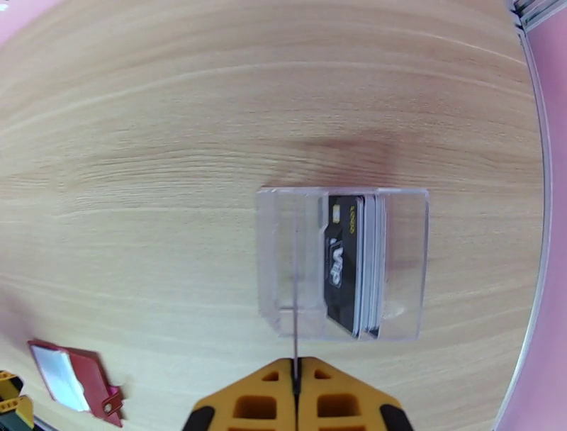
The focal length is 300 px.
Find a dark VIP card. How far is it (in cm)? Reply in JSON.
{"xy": [343, 232], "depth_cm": 19.0}
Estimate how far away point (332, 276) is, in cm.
20.4
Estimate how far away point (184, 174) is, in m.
0.240
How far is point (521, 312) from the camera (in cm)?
24.9
